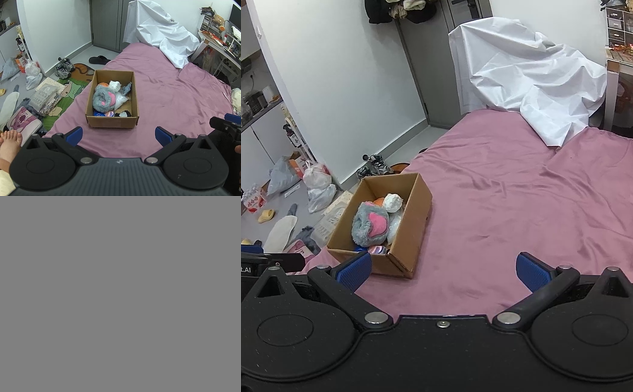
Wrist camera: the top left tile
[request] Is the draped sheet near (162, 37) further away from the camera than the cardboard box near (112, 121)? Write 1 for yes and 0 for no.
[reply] 1
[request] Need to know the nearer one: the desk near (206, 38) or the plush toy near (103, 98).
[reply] The plush toy
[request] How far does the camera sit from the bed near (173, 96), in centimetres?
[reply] Roughly 46.6 centimetres
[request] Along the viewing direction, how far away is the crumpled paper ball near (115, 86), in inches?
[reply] Roughly 16.3 inches
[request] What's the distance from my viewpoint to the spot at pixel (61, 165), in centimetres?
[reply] Roughly 4.9 centimetres
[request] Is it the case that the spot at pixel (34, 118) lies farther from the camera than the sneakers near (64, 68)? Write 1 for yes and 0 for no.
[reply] 0
